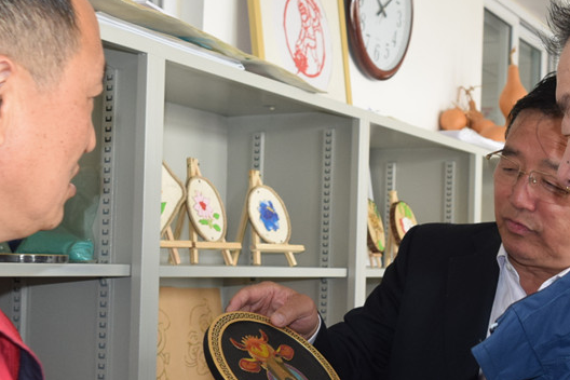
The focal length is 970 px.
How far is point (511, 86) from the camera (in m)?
3.655
